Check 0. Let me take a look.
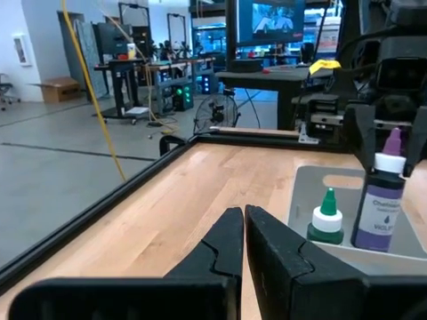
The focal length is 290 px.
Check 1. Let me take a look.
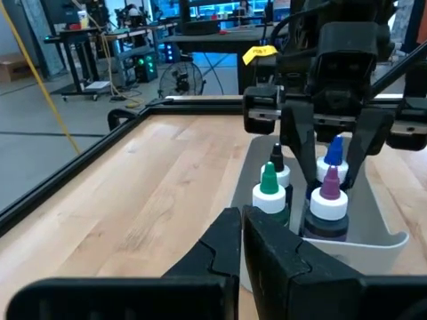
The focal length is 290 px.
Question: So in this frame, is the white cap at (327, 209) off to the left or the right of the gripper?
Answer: right

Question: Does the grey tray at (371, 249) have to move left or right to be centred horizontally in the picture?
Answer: left

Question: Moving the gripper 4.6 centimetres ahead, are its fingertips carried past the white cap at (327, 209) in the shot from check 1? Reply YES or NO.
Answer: NO

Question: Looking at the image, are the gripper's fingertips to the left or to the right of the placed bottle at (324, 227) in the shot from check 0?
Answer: left

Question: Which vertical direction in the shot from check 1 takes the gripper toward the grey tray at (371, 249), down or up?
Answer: down

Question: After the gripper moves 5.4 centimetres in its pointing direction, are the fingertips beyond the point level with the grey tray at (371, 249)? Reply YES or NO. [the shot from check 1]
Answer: NO

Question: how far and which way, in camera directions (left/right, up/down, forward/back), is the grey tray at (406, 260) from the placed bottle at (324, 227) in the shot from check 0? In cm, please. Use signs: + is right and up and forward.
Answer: 5.4, -1.8, -4.2

